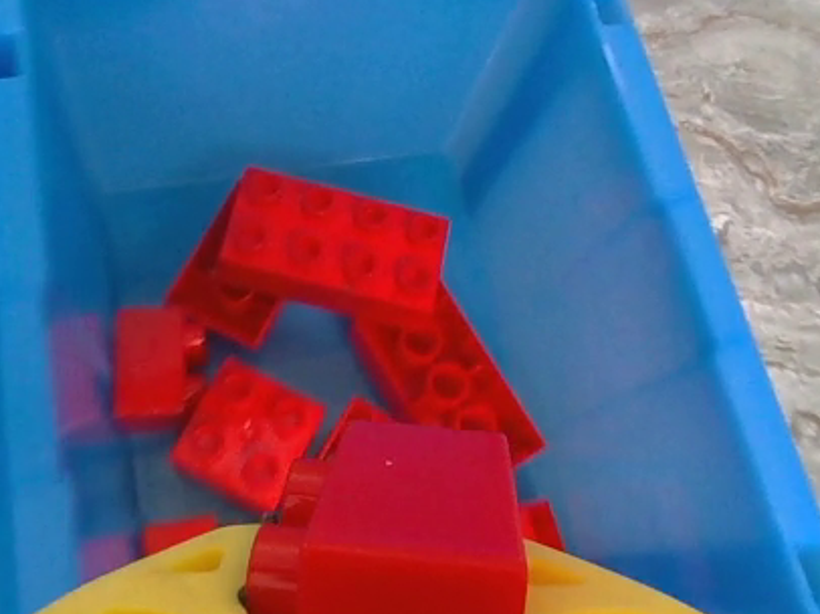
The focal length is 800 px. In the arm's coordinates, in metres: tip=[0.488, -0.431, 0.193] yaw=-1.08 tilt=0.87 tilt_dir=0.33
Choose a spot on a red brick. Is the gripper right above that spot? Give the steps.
Red brick: at (408, 548)
Going straight down, the gripper lands at: (376, 584)
Gap right in the image ≈ -0.004 m
Gap up in the image ≈ 0.001 m
Image right, in the arm's axes = (cos(yaw), sin(yaw)) = (cos(-1.08), sin(-1.08)) = (0.471, -0.882)
Image up, in the arm's axes = (-sin(yaw), cos(yaw)) = (0.882, 0.471)
Move = gap right × image right + gap up × image up = -0.004 × (0.471, -0.882) + 0.001 × (0.882, 0.471) = (-0.001, 0.004) m
Target = tip + move = (0.488, -0.431) + (-0.001, 0.004) = (0.487, -0.427) m
Distance to move = √((-0.001)² + 0.004²) = 0.004 m
Lined up (within 0.02 m)? 0.004 < 0.02, so yes
